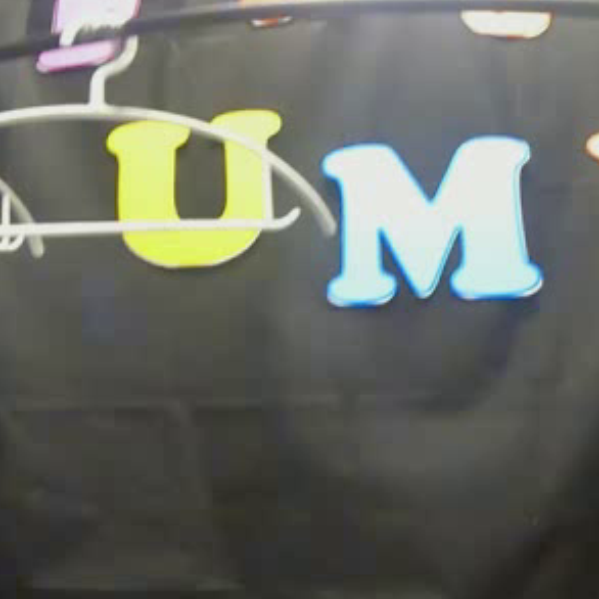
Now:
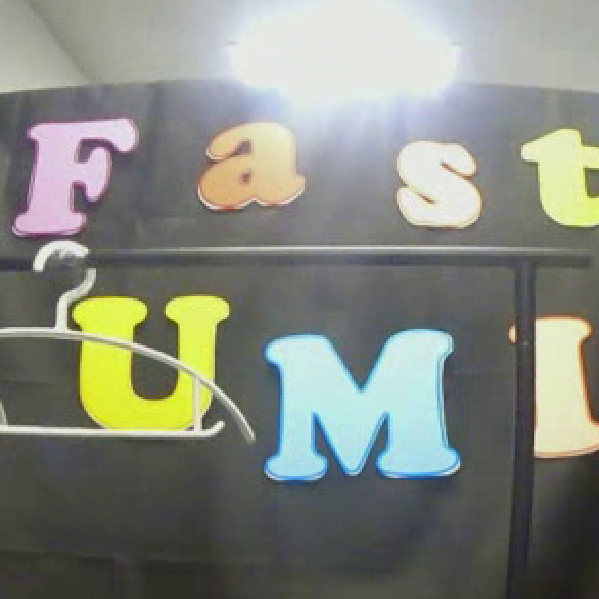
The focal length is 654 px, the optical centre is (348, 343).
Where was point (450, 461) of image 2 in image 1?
[531, 279]
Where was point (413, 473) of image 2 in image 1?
[491, 293]
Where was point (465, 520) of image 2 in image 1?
[547, 346]
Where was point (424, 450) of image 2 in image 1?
[502, 267]
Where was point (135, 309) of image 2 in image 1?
[176, 130]
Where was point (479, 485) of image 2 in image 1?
[562, 308]
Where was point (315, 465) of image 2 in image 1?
[383, 286]
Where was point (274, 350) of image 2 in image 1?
[333, 162]
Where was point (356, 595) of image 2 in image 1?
[431, 436]
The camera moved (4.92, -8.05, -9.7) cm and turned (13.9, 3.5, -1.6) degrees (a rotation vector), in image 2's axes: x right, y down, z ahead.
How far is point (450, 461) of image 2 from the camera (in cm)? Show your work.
In image 1: (531, 279)
Lens distortion: too large to triangulate
Depth by eye: about 113.4 cm
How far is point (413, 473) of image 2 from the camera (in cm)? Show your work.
In image 1: (491, 293)
Lens distortion: too large to triangulate
Depth by eye: about 113.0 cm
